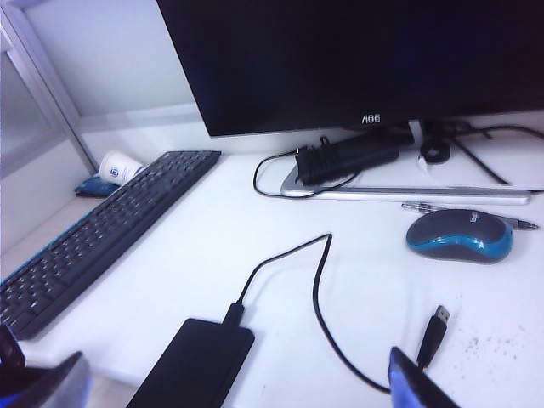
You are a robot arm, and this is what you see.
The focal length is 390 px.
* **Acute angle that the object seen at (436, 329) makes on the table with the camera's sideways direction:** 52°
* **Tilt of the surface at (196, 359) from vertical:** 89°
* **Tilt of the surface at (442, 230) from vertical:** 70°
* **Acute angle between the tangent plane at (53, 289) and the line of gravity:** 87°
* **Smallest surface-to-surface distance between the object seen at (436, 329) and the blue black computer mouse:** 6.4cm
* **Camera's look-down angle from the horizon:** 32°
